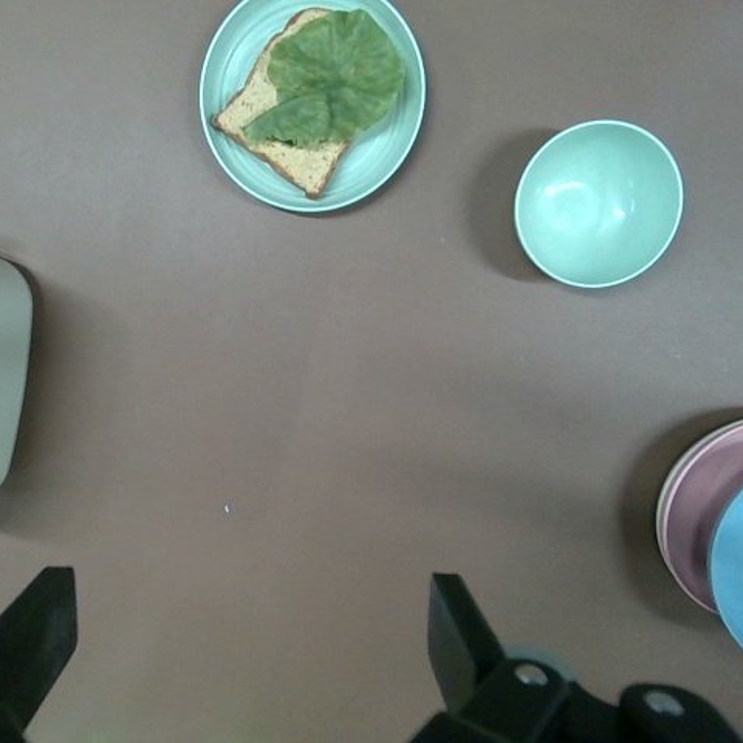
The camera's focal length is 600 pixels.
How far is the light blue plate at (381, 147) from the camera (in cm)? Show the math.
Actual size ≈ 19.9 cm
Edges: (200, 106), (423, 106)
Size in the image = 423 − 200 = 223 px
Distance = focal length × actual size / size in the image = 600 × 19.9 / 223 = 53.5 cm
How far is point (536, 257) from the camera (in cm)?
52.0
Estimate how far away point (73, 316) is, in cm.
59.6
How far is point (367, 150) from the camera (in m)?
0.542
